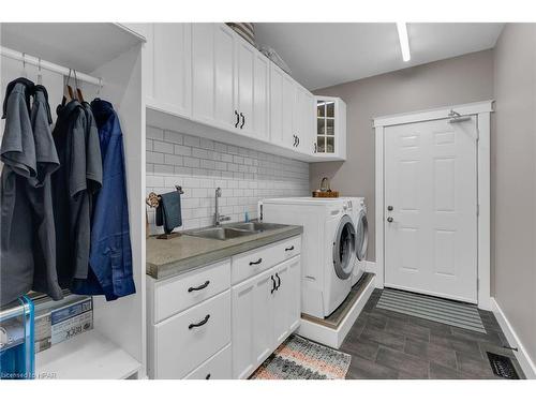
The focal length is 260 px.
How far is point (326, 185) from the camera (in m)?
2.961
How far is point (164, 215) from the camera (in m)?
1.695
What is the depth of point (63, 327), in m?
1.132
